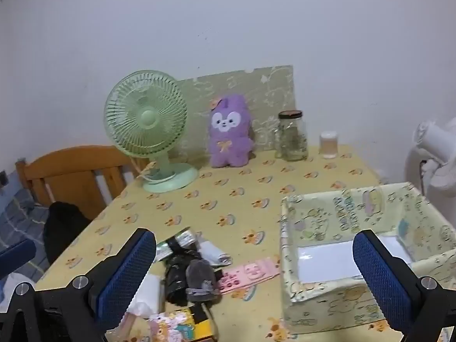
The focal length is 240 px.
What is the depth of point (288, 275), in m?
0.20
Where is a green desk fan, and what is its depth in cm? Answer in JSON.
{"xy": [146, 106], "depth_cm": 51.3}
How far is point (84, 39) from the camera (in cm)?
69.2
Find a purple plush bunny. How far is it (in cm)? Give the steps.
Pixel: (230, 143)
Edge pixels: (230, 94), (231, 165)
Apparent span = √((231 - 230)² + (165 - 94)²) = 71 px
Real span ≈ 23.0 cm
Distance = focal length · real span / apparent span = 240 · 23.0 / 71 = 77.7 cm
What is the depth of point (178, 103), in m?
0.56
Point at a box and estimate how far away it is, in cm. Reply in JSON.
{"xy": [189, 327], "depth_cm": 21.8}
